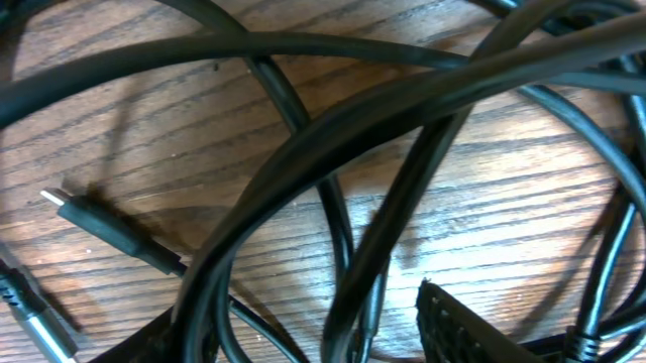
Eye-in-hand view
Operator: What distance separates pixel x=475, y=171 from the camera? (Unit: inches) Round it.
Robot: about 4 in
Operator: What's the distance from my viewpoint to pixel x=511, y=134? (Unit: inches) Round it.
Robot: about 3 in
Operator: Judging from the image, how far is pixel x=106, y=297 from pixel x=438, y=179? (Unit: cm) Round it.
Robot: about 12 cm
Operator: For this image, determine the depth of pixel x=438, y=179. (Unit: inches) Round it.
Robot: about 4 in
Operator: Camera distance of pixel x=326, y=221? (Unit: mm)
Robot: about 100 mm
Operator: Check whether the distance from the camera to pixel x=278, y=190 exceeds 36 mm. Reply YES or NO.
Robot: YES
